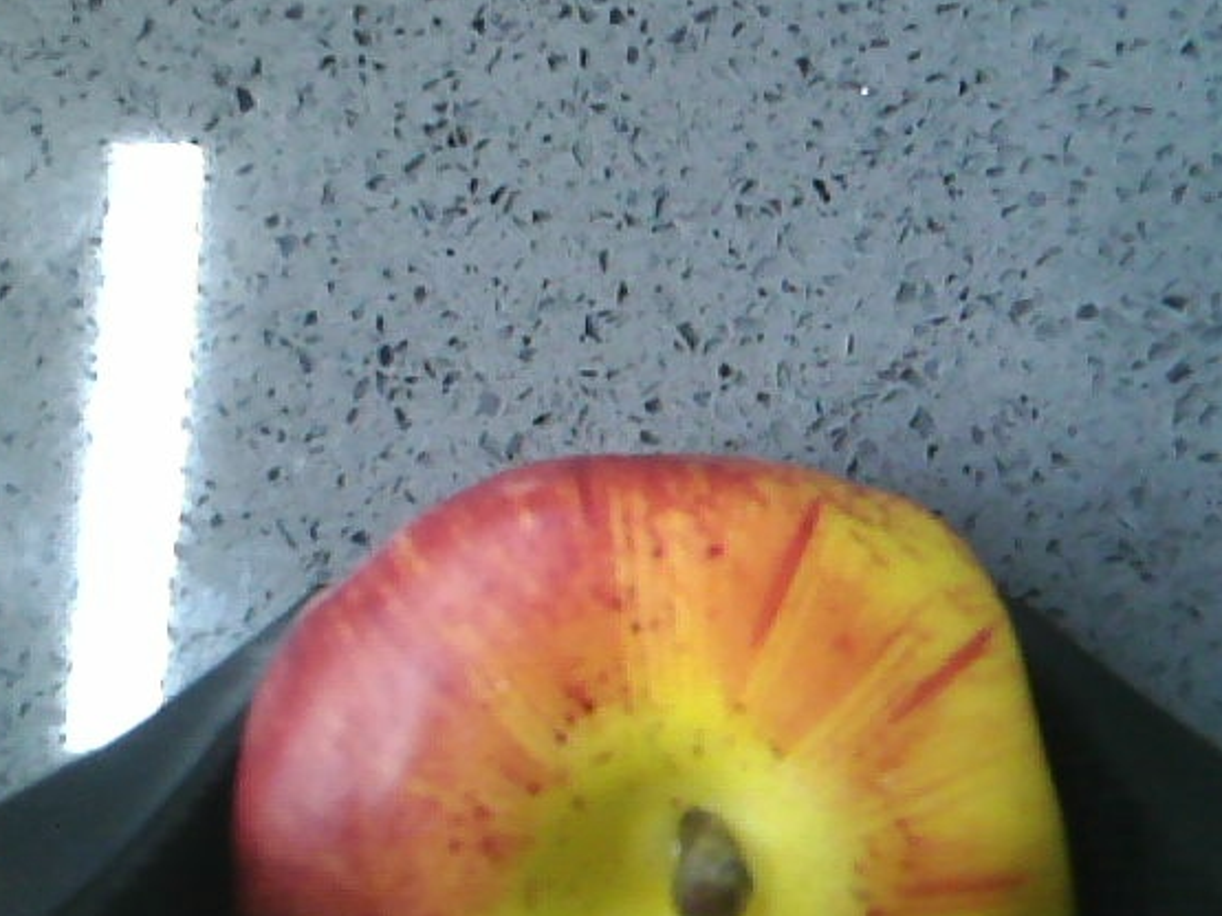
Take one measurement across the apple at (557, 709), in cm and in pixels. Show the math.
Physical size ≈ 5.7 cm
Edges: (252, 709), (1031, 709)
Size in the image = 1031 - 252 = 779 px
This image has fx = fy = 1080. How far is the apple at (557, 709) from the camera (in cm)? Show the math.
Distance = focal length · physical size / size in the image = 1080 · 5.7 / 779 = 7.9 cm
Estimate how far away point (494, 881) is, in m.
0.073
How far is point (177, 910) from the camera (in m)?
0.072
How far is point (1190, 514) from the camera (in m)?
0.145
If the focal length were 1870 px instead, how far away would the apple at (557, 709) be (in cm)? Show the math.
Distance = focal length · physical size / size in the image = 1870 · 5.7 / 779 = 13.7 cm
